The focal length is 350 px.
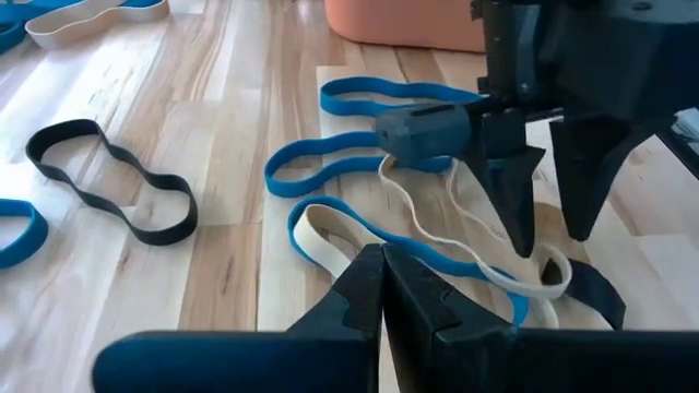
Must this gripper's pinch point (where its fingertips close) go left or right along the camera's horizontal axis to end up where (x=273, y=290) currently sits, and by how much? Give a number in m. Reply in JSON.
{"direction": "left", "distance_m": 0.057}

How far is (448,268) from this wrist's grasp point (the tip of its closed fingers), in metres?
0.126

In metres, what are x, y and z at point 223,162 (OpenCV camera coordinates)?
(-0.100, -0.029, 0.274)

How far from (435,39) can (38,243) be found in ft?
1.273

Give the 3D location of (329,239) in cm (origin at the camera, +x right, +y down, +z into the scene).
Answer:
(-1.5, 2.7, 23.6)

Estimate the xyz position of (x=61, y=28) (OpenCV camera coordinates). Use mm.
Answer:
(-293, -172, 354)

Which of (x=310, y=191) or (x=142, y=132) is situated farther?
(x=142, y=132)

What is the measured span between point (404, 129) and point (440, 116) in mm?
18

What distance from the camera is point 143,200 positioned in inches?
9.74

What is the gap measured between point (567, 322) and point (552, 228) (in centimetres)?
6.9

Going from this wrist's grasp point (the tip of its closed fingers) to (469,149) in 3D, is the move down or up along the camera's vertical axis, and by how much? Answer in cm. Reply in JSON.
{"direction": "up", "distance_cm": 4.4}

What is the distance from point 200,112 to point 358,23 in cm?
19.0

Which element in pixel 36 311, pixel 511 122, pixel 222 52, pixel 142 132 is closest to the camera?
pixel 511 122

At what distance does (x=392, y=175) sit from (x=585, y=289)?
0.477ft

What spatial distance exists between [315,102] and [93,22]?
0.266 metres

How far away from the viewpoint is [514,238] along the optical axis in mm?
205

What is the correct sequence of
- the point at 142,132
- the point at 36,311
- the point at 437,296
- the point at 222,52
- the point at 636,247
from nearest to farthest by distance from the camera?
the point at 437,296 < the point at 36,311 < the point at 636,247 < the point at 142,132 < the point at 222,52

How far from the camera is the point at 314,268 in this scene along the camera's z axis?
8.79 inches

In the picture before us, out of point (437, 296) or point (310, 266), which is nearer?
point (437, 296)

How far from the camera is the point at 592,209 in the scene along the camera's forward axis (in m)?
0.200

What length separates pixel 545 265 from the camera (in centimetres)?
23.0

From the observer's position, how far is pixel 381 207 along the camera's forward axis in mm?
256

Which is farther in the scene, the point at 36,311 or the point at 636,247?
the point at 636,247

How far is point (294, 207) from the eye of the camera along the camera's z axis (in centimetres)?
25.1

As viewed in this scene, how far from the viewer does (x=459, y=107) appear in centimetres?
16.3

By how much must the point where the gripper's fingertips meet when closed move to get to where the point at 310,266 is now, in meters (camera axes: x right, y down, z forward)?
(-0.036, 0.023, 0.114)

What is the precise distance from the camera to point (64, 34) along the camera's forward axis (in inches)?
14.03
